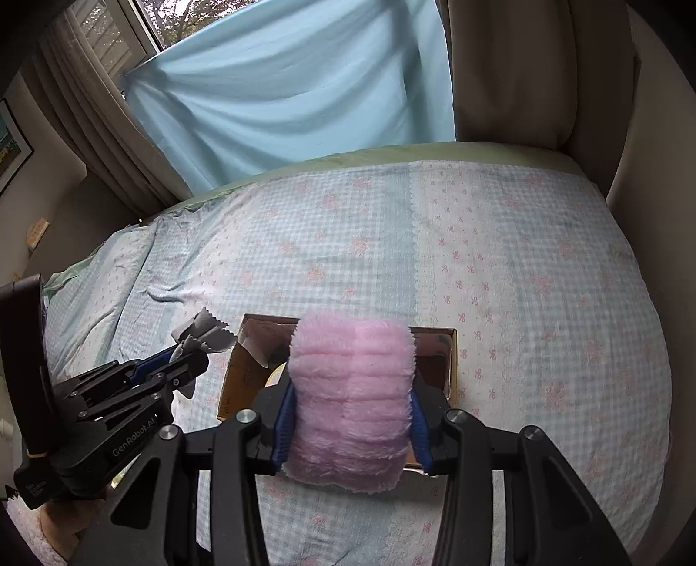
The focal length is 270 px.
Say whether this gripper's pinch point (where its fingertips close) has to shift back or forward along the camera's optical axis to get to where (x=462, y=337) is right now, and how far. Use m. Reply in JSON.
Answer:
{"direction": "forward", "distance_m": 0.267}

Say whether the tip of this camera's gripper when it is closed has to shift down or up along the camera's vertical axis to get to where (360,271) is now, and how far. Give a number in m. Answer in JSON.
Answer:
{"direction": "up", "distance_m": 0.088}

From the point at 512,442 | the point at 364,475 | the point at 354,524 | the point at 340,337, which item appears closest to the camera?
the point at 512,442

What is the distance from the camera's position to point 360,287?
0.491 m

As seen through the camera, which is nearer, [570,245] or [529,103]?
[570,245]

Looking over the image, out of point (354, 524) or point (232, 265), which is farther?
point (232, 265)

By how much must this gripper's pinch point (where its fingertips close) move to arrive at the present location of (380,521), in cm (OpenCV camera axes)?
(4.5, 28.6, 15.5)

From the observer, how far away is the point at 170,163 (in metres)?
0.894

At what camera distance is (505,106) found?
491 mm

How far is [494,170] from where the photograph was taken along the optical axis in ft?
1.753

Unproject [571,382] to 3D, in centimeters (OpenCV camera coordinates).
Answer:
(35.1, 13.2, 29.6)

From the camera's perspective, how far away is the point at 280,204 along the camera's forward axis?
683 mm

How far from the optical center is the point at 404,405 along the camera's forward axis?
0.300 ft

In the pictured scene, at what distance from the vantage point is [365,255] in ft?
1.704

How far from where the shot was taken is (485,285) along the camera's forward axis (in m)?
0.422

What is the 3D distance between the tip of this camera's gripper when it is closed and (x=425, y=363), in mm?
288

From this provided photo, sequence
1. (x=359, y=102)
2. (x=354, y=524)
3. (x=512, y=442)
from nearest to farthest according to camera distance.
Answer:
(x=512, y=442)
(x=354, y=524)
(x=359, y=102)

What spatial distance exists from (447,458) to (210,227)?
869 mm

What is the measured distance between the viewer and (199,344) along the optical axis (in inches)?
6.81

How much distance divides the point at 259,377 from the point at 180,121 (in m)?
1.147

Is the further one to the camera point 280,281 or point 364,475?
point 280,281

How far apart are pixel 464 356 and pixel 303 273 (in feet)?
1.138

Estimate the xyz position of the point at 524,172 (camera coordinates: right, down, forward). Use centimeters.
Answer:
(43.4, -31.1, 50.4)

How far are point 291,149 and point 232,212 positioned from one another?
427mm

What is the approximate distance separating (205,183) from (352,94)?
86.0 cm

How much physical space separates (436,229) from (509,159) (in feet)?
1.136

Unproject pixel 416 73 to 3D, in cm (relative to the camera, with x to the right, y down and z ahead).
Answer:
(22.2, -74.1, 62.9)
